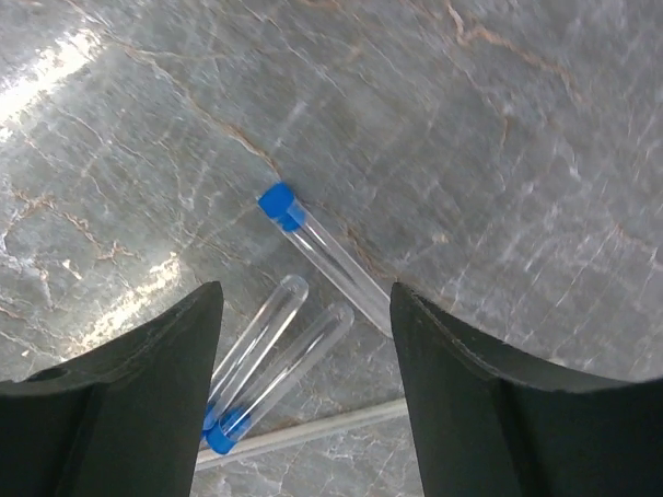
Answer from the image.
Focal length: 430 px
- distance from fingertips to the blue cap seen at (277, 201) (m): 0.04
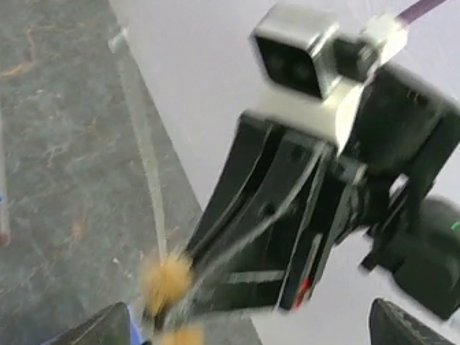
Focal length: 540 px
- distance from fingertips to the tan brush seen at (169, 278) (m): 0.11
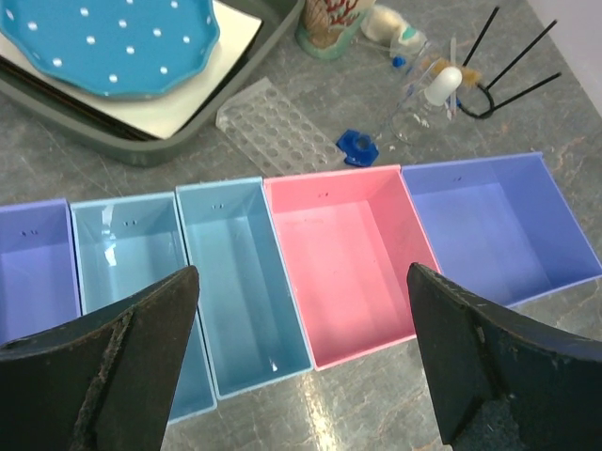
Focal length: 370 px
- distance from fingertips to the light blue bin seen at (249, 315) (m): 0.22
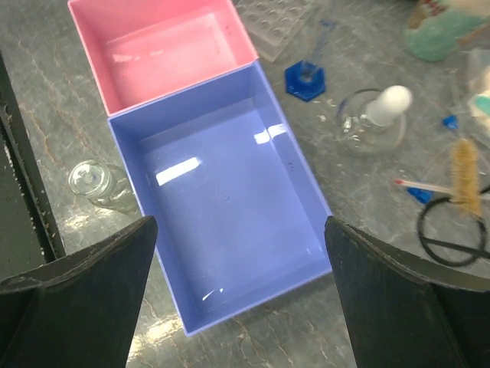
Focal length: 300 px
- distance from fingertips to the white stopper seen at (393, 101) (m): 0.21
